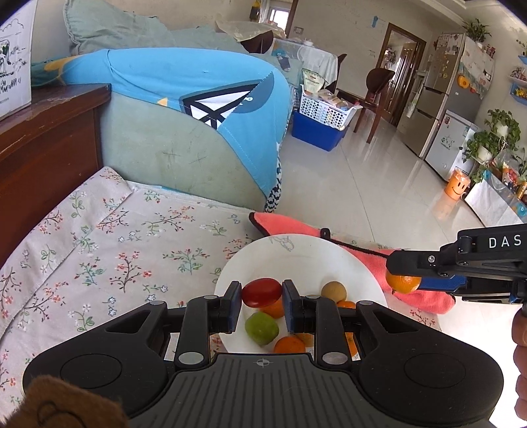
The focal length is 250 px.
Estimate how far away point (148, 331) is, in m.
0.071
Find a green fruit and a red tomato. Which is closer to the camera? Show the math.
Green fruit: pixel (262, 329), depth ≈ 21.8 cm
Red tomato: pixel (262, 291), depth ≈ 14.0 cm
Compare the depths: 14.0 < 21.8
Closer: red tomato
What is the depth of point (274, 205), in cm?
59.0
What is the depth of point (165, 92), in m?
0.303
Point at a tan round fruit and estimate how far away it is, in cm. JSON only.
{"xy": [333, 290], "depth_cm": 26.2}
